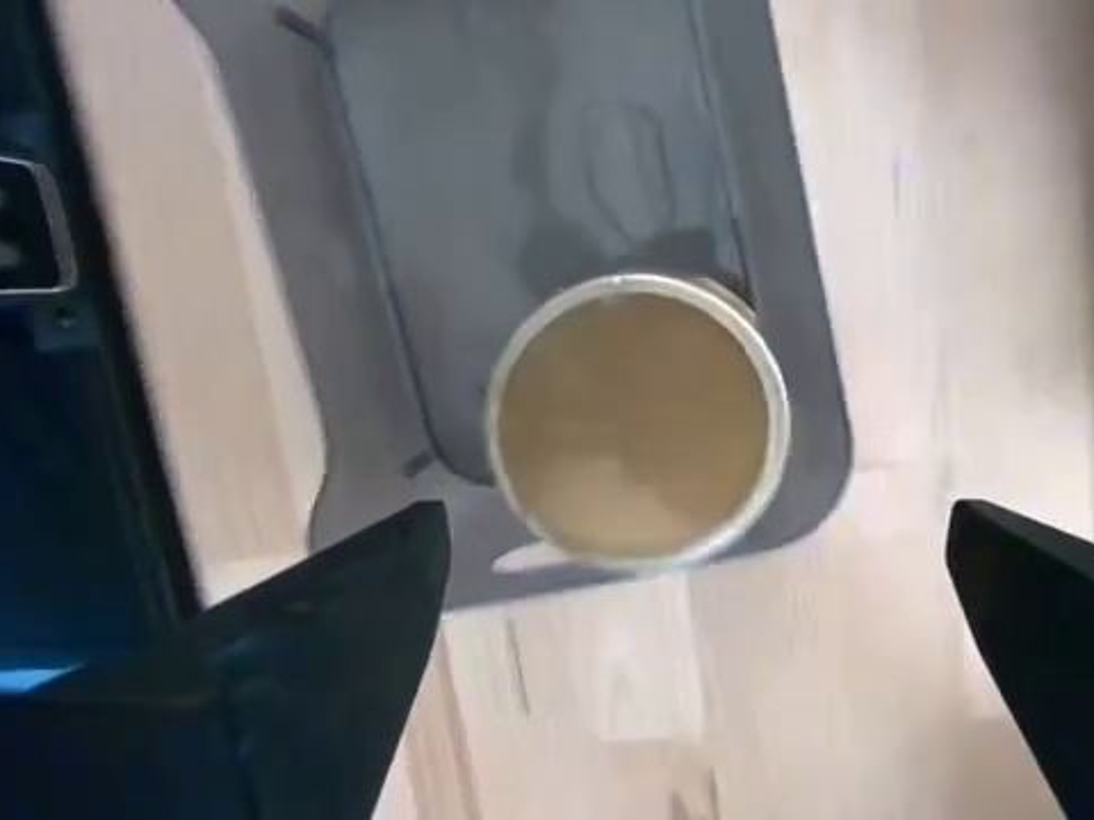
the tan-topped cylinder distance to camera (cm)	14.0
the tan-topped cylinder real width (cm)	5.7
